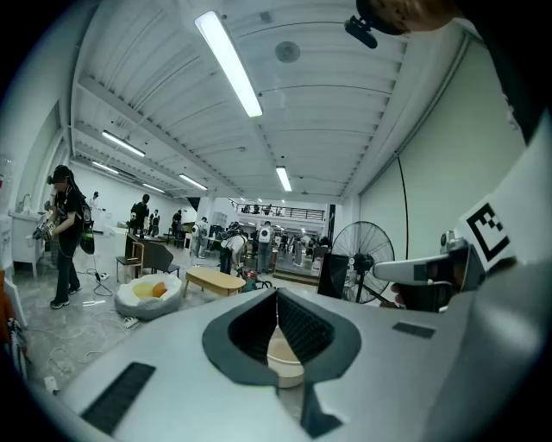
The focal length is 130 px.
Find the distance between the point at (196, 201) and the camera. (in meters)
5.336 m

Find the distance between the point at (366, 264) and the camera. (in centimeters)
112.4 cm

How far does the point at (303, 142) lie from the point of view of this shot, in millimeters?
2215 mm

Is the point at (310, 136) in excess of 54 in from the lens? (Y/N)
Y

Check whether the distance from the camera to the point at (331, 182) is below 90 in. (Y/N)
N

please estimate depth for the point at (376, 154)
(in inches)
68.0 in

